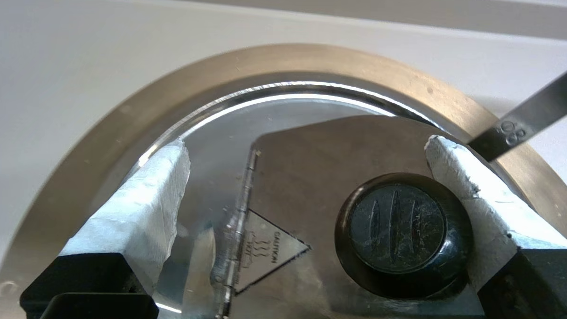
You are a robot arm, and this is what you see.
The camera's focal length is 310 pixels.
* **true distance the spot at (372, 67) to the spot at (300, 72):** 1.8 inches
* **the spot at (372, 67) z distance from camera:** 7.7 inches
* **the spot at (459, 101) camera distance:** 7.4 inches
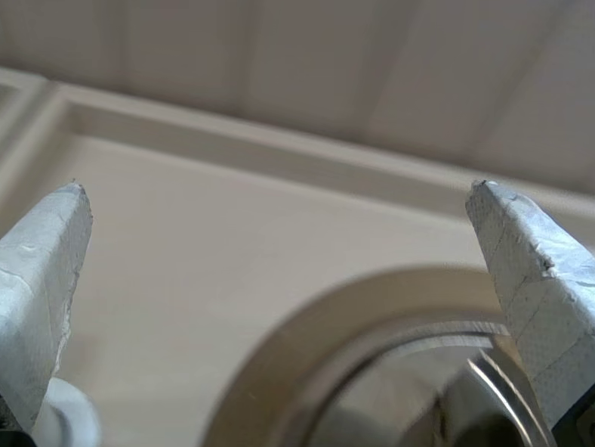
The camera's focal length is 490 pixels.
* **true distance the spot at (450, 181) to the spot at (207, 199):** 6.3 inches
* **the spot at (450, 181) z distance from camera:** 13.0 inches
* **the spot at (261, 119) camera distance:** 13.4 inches
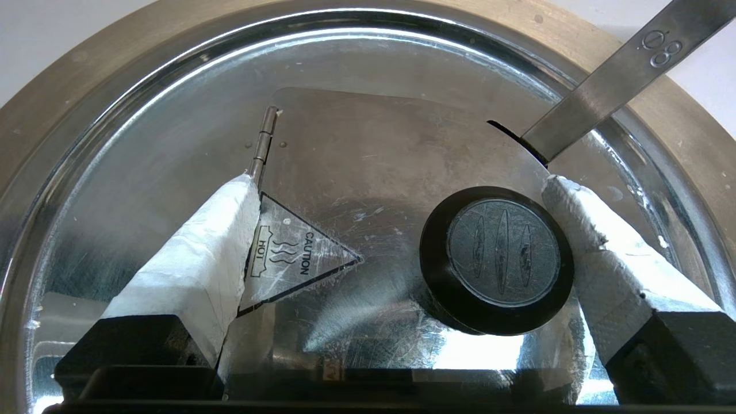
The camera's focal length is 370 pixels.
* **true distance the spot at (593, 142) to the spot at (614, 195):** 0.9 inches
* **the spot at (593, 142) z distance from camera:** 6.0 inches
* **the spot at (283, 77) camera distance:** 6.1 inches
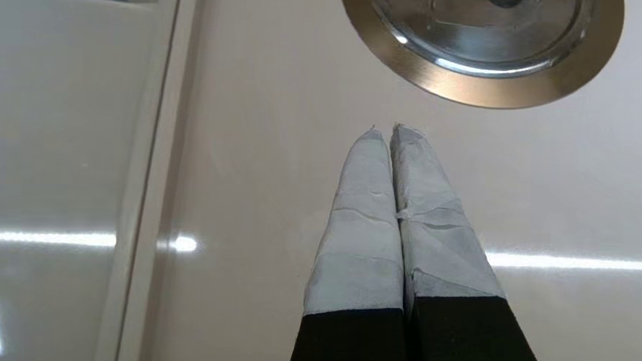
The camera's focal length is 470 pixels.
* **true distance the spot at (591, 182) to the spot at (548, 189):** 1.7 inches
* **the spot at (548, 189) z distance from camera:** 16.4 inches
* **the spot at (62, 85) camera distance:** 16.6 inches
